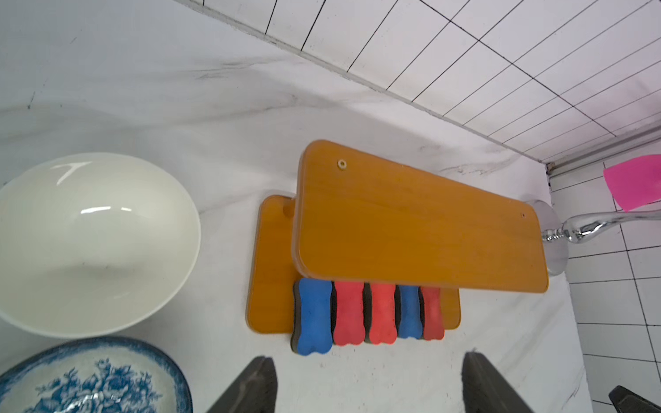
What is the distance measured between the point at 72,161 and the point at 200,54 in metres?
0.188

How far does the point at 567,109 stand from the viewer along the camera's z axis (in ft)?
1.675

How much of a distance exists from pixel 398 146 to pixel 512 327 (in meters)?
0.344

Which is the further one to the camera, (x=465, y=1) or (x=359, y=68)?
(x=359, y=68)

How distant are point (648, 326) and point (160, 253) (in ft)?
2.625

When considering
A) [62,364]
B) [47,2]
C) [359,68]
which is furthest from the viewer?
[359,68]

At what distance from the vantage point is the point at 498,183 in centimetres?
56.4

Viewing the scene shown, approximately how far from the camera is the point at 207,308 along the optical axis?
293mm

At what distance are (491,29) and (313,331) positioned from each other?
0.426 meters

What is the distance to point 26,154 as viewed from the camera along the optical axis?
264mm

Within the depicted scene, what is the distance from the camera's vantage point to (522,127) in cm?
57.0

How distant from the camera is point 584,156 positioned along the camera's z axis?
63.1cm

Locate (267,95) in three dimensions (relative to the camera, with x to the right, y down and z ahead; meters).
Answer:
(-0.076, -0.130, 0.376)

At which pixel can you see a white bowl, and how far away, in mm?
(84, 244), 264 mm

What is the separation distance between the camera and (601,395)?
1.835 ft

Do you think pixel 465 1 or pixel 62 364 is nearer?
pixel 62 364

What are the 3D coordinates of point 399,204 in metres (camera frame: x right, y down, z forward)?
(0.058, -0.002, 0.240)

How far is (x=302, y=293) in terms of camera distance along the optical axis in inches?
12.00
